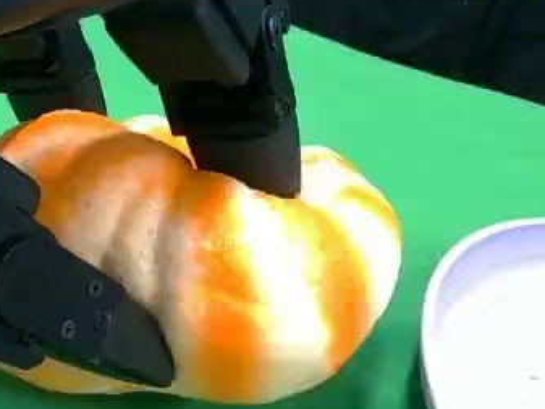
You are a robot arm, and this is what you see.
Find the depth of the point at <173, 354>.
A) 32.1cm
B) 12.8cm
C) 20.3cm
B) 12.8cm
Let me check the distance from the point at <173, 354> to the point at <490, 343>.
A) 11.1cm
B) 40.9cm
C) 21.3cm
A) 11.1cm
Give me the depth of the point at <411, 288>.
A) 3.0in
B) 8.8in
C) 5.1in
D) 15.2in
B) 8.8in
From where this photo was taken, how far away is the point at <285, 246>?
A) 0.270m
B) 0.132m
B) 0.132m
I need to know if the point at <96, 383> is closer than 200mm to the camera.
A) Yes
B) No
A) Yes
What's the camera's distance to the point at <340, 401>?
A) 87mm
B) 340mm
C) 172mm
C) 172mm
